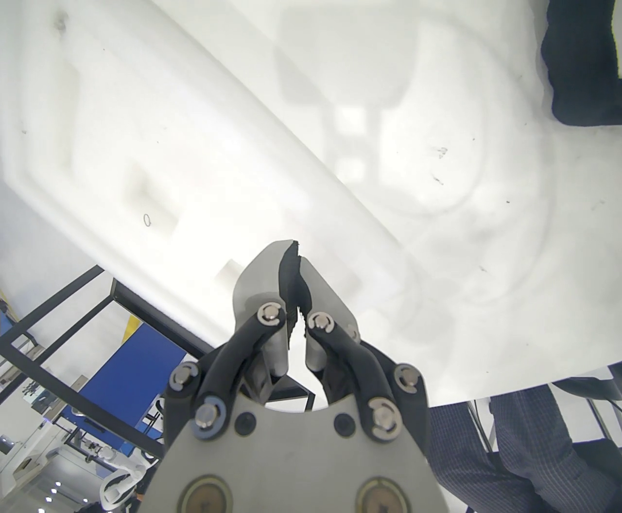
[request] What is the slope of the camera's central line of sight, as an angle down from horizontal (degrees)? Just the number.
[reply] 52
